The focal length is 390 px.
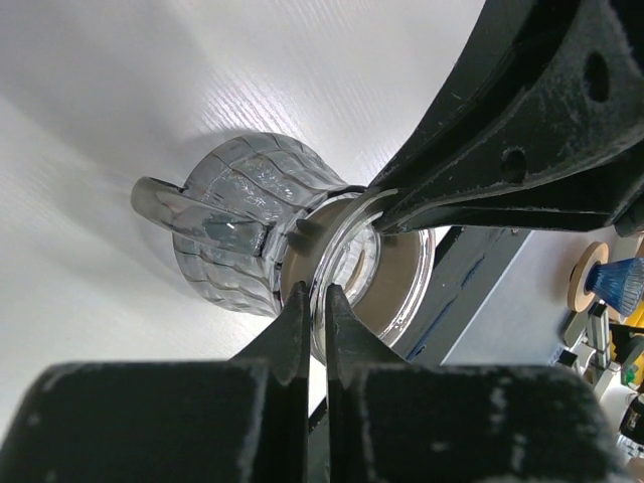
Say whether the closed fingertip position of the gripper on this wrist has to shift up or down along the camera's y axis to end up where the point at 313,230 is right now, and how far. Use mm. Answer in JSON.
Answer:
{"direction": "up", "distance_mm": 23}

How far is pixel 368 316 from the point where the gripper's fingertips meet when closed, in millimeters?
41

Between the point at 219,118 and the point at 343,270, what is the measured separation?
0.12m

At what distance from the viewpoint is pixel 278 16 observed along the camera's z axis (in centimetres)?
22.4

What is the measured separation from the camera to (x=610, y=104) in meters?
0.06

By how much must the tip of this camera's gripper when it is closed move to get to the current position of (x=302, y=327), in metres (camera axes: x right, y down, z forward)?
(-0.004, 0.003, -0.050)

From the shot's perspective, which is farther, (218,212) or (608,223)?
(218,212)

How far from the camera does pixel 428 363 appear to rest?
1.453 ft

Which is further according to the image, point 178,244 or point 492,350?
point 492,350

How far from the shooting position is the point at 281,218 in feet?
0.56

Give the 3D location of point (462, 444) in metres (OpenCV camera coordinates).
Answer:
(0.011, 0.015, 0.030)

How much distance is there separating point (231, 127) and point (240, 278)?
9.5cm

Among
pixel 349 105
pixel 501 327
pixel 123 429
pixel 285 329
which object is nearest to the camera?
pixel 123 429

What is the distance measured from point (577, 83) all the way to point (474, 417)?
0.210 ft

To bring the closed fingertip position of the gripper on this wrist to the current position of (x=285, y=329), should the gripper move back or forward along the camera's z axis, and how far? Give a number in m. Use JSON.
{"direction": "back", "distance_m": 0.052}

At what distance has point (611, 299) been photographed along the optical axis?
0.63 meters

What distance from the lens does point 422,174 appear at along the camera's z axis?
0.442 ft

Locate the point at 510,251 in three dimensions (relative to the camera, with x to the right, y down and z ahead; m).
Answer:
(0.232, 0.008, 0.490)

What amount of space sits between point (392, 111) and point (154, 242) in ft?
0.64

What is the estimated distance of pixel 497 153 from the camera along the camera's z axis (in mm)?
98

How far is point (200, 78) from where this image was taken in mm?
208

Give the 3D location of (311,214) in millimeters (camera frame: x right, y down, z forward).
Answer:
(-6, -12, 163)

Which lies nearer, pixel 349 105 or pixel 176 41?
pixel 176 41

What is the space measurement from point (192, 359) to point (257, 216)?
133mm

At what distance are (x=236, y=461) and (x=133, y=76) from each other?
0.20 metres

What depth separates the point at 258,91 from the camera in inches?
9.04

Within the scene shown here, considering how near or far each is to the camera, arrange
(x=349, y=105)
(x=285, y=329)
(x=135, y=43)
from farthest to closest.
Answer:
(x=349, y=105) > (x=135, y=43) > (x=285, y=329)
